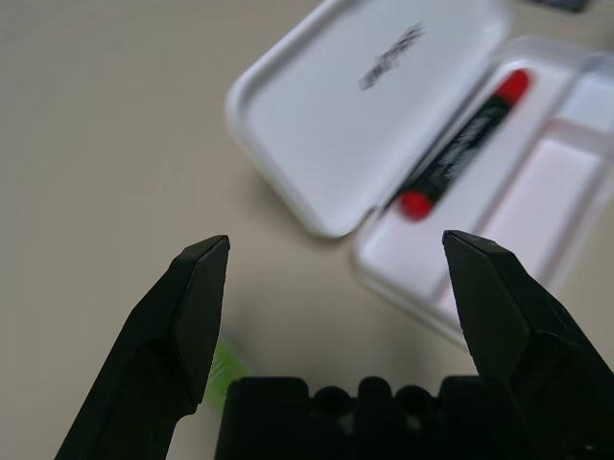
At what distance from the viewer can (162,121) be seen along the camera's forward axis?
0.257m

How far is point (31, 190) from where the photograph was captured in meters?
0.241

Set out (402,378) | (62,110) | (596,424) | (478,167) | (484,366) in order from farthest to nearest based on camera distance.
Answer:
1. (62,110)
2. (478,167)
3. (402,378)
4. (484,366)
5. (596,424)

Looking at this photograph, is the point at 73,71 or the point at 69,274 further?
the point at 73,71

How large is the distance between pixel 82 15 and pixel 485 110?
34.9 cm

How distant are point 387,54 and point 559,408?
17.6 cm

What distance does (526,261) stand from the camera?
179 millimetres

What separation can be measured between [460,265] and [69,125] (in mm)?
278

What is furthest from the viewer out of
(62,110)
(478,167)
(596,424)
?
(62,110)

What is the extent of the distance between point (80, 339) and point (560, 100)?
0.977 feet

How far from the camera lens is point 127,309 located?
19.3 centimetres

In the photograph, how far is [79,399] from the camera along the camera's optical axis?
0.569 ft

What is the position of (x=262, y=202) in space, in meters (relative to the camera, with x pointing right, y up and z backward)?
(-0.025, 0.017, -0.215)

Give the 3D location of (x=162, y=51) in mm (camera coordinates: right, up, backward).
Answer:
(-113, 142, -296)

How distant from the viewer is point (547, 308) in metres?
0.079

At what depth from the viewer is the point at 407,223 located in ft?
0.641

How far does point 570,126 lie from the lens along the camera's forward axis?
0.213 meters

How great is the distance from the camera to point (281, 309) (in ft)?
0.606

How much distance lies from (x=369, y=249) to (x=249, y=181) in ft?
0.269

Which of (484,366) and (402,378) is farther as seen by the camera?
(402,378)

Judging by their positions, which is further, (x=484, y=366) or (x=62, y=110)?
(x=62, y=110)

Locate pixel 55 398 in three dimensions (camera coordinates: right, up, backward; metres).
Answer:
(-0.117, -0.077, -0.175)

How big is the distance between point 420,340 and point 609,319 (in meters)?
0.083
